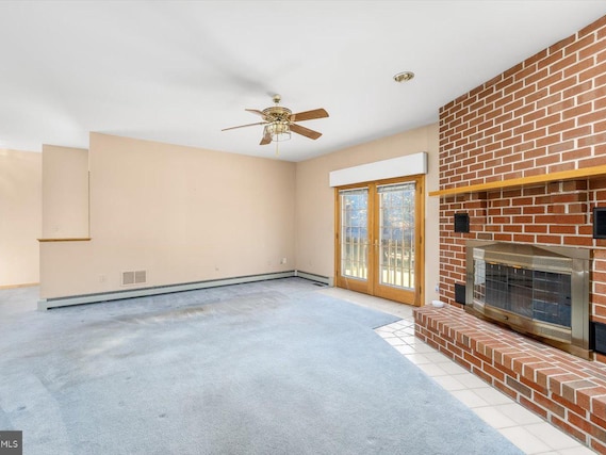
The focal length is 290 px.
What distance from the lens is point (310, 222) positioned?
21.7 ft

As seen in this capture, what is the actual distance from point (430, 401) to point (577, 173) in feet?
5.86

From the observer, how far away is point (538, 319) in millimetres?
2445

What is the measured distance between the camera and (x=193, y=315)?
3.95 m

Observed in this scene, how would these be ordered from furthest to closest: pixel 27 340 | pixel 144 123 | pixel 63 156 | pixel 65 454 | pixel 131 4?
pixel 63 156, pixel 144 123, pixel 27 340, pixel 131 4, pixel 65 454

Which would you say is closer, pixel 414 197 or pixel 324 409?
pixel 324 409

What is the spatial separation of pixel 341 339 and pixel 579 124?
2691mm

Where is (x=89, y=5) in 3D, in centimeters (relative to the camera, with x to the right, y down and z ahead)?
(-140, -146, 187)

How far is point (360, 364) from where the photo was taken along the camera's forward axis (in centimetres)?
263

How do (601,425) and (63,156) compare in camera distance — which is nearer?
(601,425)

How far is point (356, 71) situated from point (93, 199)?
4.34 metres

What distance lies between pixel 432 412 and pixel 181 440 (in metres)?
1.59

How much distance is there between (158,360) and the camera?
8.64ft

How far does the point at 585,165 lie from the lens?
216 cm

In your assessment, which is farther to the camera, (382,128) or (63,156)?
(63,156)

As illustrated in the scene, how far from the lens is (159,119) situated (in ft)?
13.1

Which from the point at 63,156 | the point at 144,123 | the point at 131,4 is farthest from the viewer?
the point at 63,156

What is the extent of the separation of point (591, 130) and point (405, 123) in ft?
7.60

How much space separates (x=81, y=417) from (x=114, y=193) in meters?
3.79

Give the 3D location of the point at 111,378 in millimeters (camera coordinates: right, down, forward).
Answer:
(-1553, 1223, 2310)

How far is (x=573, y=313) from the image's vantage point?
221 centimetres

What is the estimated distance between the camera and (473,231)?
3198 millimetres

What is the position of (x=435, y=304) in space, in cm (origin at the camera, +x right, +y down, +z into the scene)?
(151, 88, 346)
